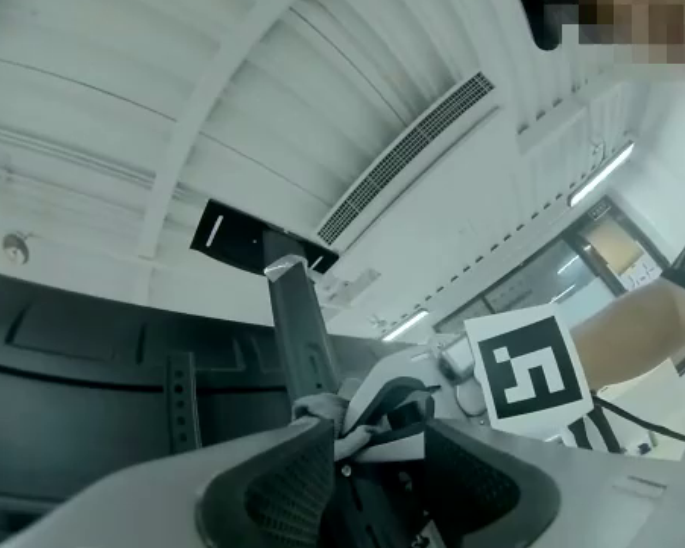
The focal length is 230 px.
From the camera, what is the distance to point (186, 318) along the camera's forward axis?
12.16 inches

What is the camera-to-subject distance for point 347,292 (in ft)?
8.297

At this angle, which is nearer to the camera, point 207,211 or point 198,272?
point 207,211

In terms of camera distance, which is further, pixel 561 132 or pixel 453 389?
pixel 561 132

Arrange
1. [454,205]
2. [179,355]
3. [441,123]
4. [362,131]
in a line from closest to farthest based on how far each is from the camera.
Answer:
[179,355]
[441,123]
[362,131]
[454,205]

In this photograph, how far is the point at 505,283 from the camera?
3144 millimetres

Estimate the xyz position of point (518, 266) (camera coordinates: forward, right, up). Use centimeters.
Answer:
(305.5, 279.7, 21.2)

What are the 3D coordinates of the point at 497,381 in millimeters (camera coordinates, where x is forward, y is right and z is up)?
(108, 93, -64)

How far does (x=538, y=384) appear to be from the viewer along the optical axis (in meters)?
0.091

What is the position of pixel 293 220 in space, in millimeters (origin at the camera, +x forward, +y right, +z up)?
(1699, -356, 389)

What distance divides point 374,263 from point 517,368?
175.6 centimetres

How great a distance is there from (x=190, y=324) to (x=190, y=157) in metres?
1.271

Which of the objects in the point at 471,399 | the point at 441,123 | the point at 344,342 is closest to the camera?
the point at 471,399

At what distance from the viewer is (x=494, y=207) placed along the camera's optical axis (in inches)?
87.53

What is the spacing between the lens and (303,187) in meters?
1.522

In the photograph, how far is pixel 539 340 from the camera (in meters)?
0.099

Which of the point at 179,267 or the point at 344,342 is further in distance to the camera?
the point at 179,267

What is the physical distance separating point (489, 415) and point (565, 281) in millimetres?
3999

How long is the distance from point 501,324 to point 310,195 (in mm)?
1599

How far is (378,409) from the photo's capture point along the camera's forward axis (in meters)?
0.173

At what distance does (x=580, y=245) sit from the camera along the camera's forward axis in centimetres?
237.3

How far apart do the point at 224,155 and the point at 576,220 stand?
4371 mm

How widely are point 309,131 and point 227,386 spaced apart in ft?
4.546
